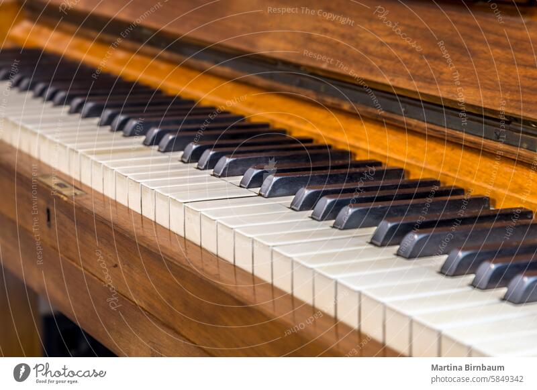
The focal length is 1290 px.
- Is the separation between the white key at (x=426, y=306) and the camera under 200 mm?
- No.
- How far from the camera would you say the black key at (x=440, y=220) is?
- About 596 mm.
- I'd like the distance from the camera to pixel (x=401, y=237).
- About 589 mm.
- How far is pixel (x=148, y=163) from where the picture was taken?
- About 742 mm.
